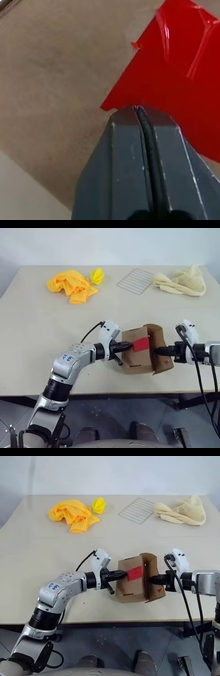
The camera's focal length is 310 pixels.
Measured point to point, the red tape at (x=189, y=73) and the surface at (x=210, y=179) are 53 mm apart.
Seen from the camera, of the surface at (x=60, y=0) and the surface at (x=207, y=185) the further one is the surface at (x=60, y=0).
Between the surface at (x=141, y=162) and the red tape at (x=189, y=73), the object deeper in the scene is the red tape at (x=189, y=73).
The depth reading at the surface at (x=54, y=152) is 95 mm.
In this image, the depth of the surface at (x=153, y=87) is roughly 107 mm.
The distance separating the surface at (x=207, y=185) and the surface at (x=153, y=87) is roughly 50 mm.
